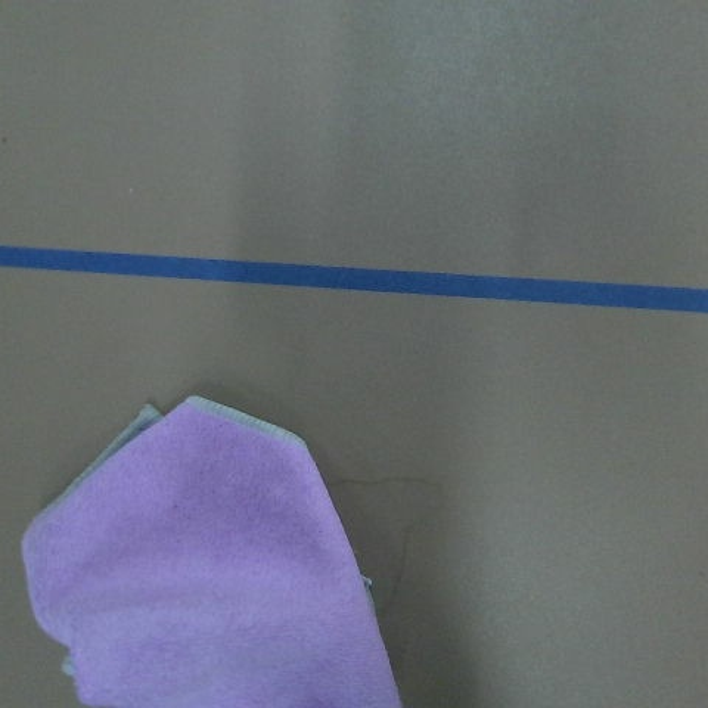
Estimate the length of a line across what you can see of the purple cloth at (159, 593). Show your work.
Physical size ≈ 12.6 cm
Edge pixels: (44, 629), (344, 536)
Size in pixels = √((344 - 44)² + (629 - 536)²) = 314 px
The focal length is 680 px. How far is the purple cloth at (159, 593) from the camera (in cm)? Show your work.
Depth = focal length · physical size / size in pixels = 680 · 12.6 / 314 = 27.3 cm
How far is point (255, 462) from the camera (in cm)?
30.7
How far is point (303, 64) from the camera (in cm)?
32.0
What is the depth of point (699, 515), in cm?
29.6
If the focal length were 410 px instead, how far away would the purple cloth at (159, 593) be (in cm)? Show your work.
Depth = focal length · physical size / size in pixels = 410 · 12.6 / 314 = 16.5 cm
